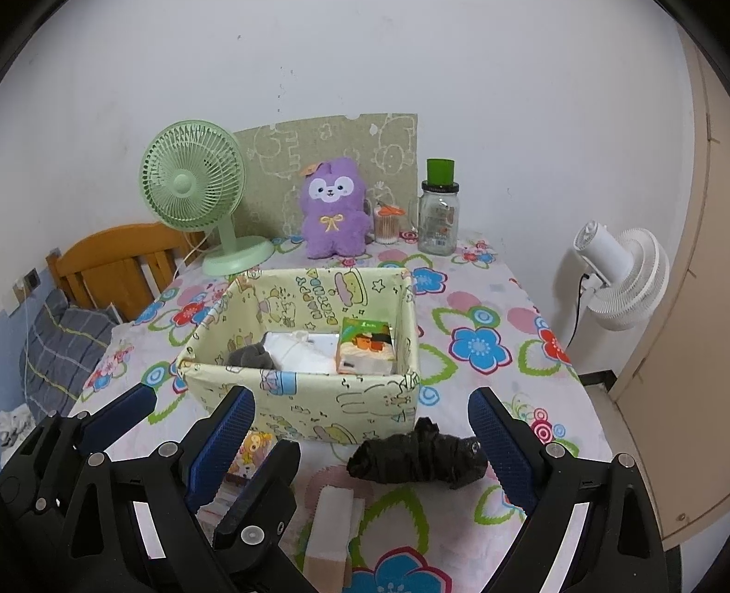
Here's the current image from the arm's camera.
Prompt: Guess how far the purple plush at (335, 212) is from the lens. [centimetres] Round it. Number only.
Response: 53

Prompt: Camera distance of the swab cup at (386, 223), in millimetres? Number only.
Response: 585

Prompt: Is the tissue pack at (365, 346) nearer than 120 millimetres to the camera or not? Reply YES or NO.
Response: NO

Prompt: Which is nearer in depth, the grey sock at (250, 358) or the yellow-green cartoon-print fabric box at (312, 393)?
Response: yellow-green cartoon-print fabric box

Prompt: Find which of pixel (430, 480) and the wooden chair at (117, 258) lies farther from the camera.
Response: wooden chair at (117, 258)

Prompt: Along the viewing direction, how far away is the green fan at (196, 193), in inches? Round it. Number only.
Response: 16

